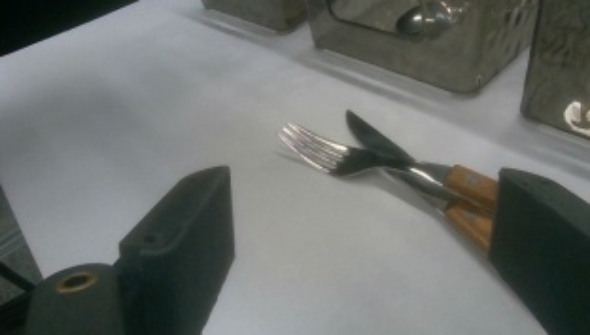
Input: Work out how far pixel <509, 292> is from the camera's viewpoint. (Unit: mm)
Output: 159 mm
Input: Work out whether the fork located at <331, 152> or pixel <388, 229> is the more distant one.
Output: the fork located at <331, 152>
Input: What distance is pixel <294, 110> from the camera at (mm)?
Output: 284 mm
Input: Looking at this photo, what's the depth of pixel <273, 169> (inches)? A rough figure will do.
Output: 10 in
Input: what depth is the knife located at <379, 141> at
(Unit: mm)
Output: 238 mm
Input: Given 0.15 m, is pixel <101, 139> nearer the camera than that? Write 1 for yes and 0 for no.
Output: 0
